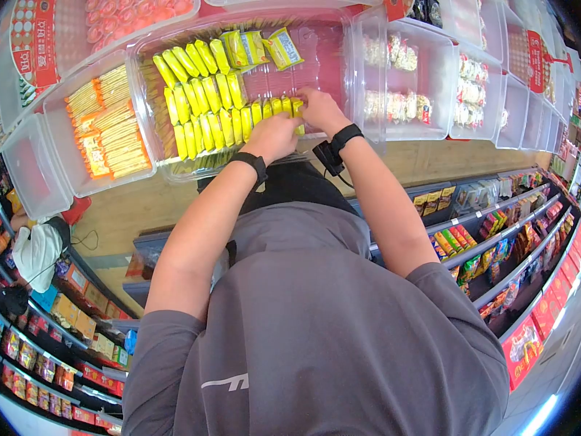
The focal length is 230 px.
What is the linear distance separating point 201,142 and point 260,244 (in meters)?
0.307

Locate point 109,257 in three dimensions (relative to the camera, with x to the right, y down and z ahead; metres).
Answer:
(-1.700, 0.394, 1.584)

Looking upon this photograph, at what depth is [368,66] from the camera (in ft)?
1.428

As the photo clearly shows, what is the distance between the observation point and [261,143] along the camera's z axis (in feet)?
1.303

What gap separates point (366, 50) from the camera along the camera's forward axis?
0.401 metres

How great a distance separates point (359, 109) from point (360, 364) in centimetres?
48.2

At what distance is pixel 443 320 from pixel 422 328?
31mm

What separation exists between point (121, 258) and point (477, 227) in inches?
138.17

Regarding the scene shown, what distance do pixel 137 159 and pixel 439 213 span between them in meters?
2.347

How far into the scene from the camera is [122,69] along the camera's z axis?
0.330 m

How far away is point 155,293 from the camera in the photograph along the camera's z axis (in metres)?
0.233

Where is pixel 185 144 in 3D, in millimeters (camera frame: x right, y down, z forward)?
(-253, -178, 477)

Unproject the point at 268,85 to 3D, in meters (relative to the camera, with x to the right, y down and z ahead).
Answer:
(-0.052, -0.329, 0.489)

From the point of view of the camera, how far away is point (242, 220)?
1.369 ft

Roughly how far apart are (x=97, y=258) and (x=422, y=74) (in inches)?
106.97

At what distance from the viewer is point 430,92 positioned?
548 millimetres

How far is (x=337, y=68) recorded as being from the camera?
486mm

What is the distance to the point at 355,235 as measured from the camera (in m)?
0.426
